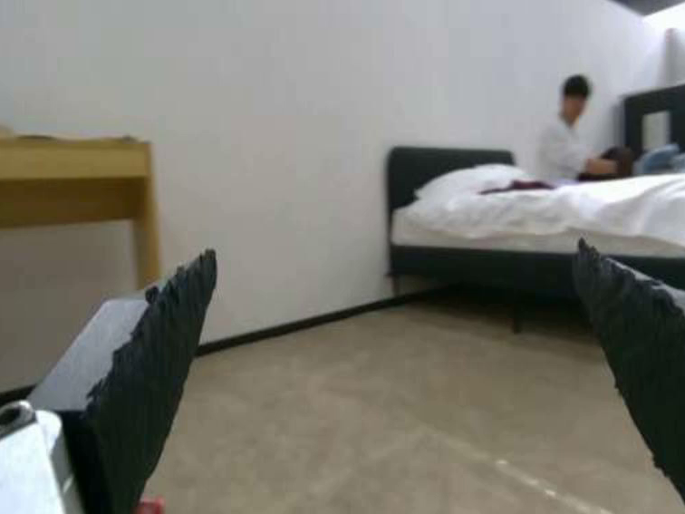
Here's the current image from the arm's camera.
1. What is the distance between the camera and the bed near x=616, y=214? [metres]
The bed near x=616, y=214 sits about 1.82 m away.
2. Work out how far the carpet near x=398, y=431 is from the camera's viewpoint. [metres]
About 1.42 m.
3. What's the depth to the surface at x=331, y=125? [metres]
That's 2.82 m.
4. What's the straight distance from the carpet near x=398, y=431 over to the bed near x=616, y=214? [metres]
Just about 1.20 m.
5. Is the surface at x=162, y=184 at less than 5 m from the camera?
Yes
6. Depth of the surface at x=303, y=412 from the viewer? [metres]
About 1.63 m from the camera.
